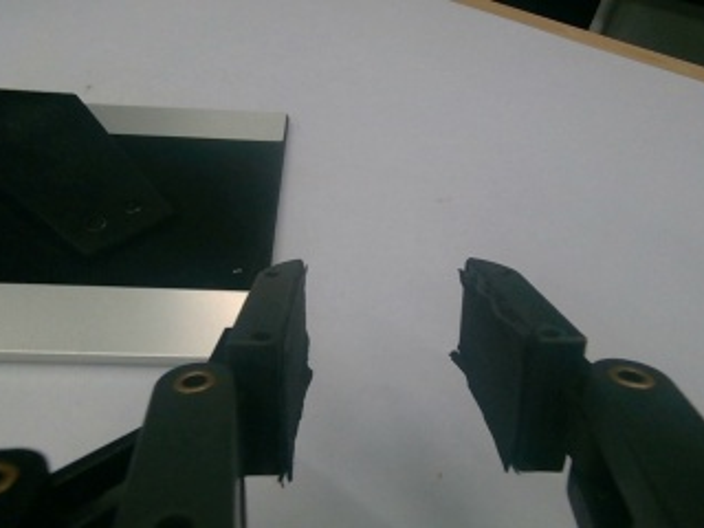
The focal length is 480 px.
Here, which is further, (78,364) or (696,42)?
(696,42)

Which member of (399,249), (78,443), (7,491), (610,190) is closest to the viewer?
(7,491)

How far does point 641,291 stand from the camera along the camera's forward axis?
211 millimetres

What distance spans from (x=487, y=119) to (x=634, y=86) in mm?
139

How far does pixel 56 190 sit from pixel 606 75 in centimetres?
36.5

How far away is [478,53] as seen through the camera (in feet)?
1.16

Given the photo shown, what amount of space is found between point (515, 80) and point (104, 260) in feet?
0.94

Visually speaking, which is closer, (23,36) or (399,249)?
(399,249)

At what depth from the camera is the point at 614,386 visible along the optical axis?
65 millimetres

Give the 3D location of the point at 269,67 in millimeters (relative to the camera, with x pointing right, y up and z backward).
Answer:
(-55, 130, -313)

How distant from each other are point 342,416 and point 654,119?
29.6 centimetres

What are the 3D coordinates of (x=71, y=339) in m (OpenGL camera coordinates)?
(-0.099, -0.027, -0.165)

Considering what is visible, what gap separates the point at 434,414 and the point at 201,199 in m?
0.14

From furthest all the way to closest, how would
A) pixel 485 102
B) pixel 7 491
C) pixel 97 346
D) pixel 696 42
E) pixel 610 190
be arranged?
pixel 696 42
pixel 485 102
pixel 610 190
pixel 97 346
pixel 7 491

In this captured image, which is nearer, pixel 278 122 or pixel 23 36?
pixel 278 122

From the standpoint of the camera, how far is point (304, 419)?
15.6 cm

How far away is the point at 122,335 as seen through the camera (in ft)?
0.55

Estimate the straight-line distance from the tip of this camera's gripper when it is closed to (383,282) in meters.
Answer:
0.09

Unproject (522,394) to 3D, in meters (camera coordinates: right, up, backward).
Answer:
(0.026, -0.020, -0.073)

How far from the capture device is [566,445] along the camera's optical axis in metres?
0.07

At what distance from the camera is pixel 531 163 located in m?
0.27

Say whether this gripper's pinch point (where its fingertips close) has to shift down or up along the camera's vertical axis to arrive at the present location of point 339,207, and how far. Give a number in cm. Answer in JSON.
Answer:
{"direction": "up", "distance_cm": 3.5}

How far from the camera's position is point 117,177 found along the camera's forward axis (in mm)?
217

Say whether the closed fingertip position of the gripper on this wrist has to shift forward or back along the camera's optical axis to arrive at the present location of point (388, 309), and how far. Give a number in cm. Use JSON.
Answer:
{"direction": "forward", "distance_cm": 7.7}

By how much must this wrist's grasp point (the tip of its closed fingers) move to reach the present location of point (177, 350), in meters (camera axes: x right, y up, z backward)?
(-0.069, -0.022, -0.054)

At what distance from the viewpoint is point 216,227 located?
20.7 cm

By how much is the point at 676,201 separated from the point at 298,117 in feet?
0.70
